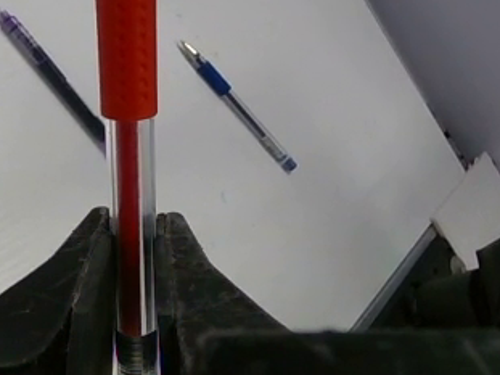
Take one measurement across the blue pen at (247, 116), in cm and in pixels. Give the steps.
Real span ~ 13.7 cm
Endpoints: (180, 41), (293, 168)
Span in pixels = sqrt((293 - 180)**2 + (168 - 41)**2) = 170 px
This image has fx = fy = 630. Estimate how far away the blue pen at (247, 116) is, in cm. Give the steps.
Distance = focal length * real span / span in pixels = 630 * 13.7 / 170 = 50.8 cm
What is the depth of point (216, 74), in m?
0.488
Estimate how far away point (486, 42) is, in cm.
70.3
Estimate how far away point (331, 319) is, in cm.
47.7
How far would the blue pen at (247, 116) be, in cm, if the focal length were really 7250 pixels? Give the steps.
Distance = focal length * real span / span in pixels = 7250 * 13.7 / 170 = 584.3 cm
